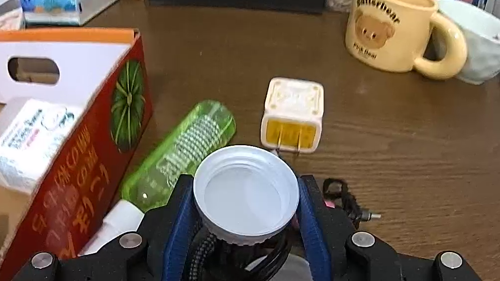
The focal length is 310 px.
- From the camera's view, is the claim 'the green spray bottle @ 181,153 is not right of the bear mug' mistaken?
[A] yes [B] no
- B
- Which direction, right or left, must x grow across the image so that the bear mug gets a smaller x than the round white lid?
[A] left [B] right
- A
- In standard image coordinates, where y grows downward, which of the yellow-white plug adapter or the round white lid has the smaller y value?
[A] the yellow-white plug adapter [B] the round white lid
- A
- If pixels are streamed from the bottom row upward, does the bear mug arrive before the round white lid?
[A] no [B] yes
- A
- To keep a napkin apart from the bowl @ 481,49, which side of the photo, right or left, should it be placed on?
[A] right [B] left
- B
